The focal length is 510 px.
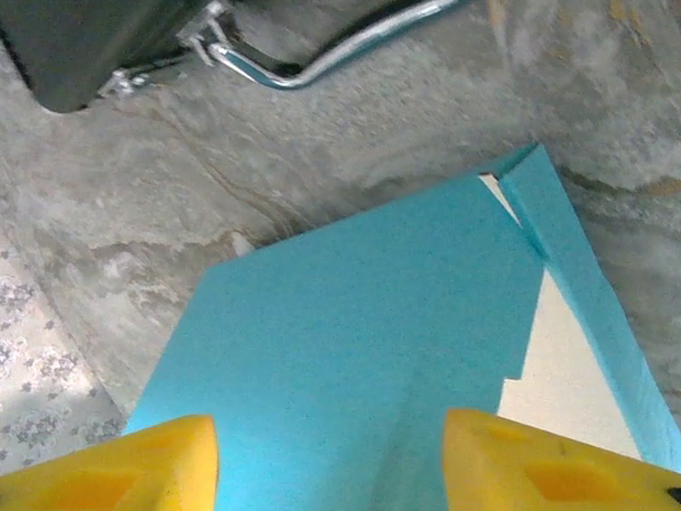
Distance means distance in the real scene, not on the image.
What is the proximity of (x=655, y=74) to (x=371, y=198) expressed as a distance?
10.9 cm

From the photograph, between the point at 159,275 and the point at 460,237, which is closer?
the point at 460,237

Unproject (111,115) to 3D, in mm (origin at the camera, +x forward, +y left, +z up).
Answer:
(323, 149, 91)

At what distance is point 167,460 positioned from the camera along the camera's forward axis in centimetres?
7.2

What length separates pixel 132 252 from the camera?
411mm

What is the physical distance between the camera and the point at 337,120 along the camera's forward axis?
204mm

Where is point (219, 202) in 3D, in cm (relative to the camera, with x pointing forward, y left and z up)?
(29.0, 7.0, 3.0)

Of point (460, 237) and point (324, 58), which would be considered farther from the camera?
point (324, 58)

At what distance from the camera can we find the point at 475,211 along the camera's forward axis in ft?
0.480

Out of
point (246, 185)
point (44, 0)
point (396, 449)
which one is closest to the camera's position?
point (396, 449)

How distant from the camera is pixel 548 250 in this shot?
0.136 metres

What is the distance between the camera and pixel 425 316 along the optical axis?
0.138 metres

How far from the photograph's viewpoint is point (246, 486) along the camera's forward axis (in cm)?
14.8

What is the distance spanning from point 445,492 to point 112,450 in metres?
0.064

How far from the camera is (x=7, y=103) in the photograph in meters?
0.435

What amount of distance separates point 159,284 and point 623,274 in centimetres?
33.9

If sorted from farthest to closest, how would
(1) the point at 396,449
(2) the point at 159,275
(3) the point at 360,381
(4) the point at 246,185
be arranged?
(2) the point at 159,275
(4) the point at 246,185
(3) the point at 360,381
(1) the point at 396,449

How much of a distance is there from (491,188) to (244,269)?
144mm

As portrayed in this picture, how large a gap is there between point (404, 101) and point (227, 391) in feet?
0.408

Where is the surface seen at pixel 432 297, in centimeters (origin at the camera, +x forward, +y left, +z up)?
(14.0, -2.5, -1.1)

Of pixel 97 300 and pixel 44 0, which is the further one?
pixel 97 300

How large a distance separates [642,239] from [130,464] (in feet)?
0.484

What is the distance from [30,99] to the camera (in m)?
0.397
